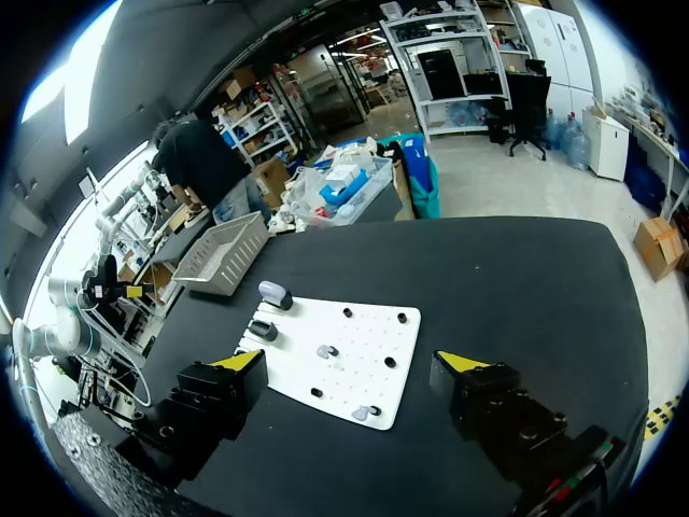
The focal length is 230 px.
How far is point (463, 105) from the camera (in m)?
2.021
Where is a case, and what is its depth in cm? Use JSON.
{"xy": [275, 293], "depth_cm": 34.4}
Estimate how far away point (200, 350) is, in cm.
41.7
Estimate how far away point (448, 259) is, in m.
0.325
